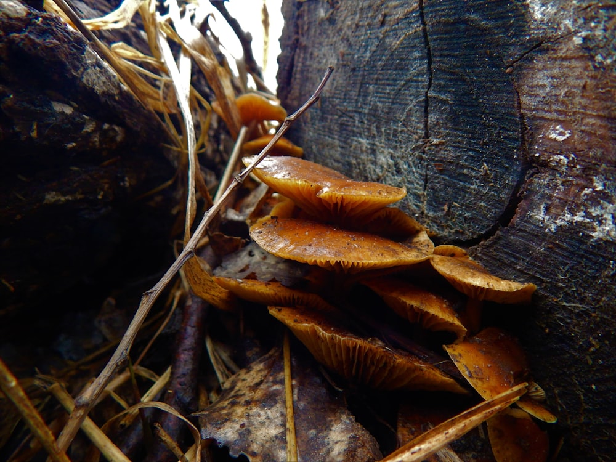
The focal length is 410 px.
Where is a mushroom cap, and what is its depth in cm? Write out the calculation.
Position in the image: (361, 354)
Edge pixels: (270, 313), (464, 391)
Size in pixels = sqrt((464 - 270)^2 + (391 - 313)^2) = 209 px
Real size ≈ 4.8 cm
Depth = focal length * real size / size in pixels = 410 * 4.8 / 209 = 9.4 cm
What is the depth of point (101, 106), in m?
0.117
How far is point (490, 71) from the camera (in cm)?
9.7
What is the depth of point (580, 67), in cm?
8.3
